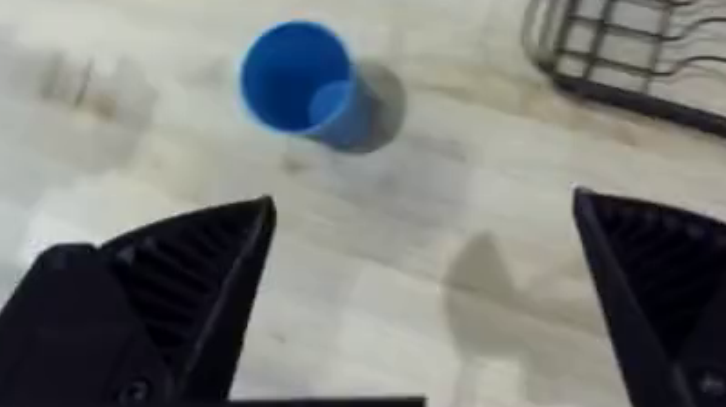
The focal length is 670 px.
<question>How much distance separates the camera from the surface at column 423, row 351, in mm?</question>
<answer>487</answer>
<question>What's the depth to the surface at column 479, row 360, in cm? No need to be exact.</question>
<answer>48</answer>
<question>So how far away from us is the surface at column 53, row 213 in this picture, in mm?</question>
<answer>572</answer>
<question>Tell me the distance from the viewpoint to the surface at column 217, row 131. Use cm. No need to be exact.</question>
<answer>54</answer>
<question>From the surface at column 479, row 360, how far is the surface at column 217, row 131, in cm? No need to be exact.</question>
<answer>27</answer>
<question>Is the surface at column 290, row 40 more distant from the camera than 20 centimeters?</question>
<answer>yes</answer>
